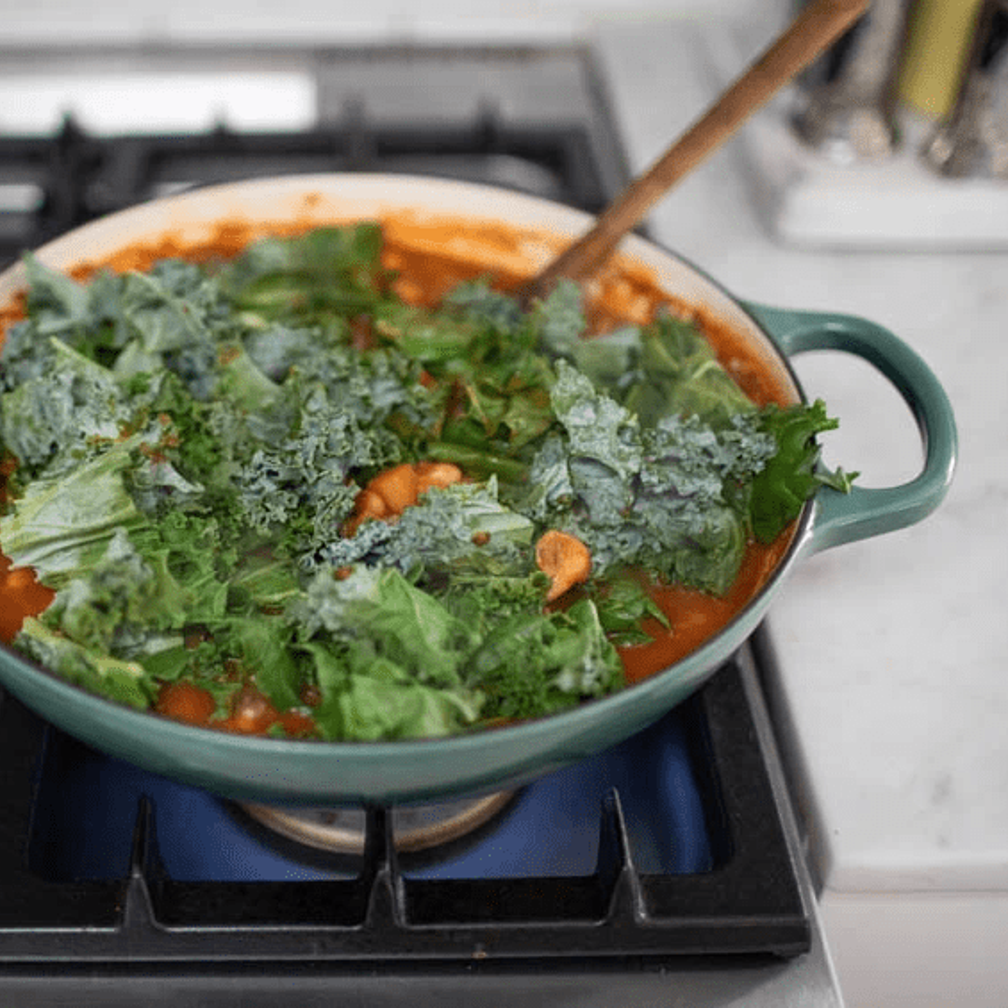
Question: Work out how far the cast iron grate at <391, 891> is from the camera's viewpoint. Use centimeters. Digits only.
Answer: 61.4

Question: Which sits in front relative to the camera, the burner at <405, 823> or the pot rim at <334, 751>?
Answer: pot rim

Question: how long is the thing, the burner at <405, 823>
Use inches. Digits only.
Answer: 3.5

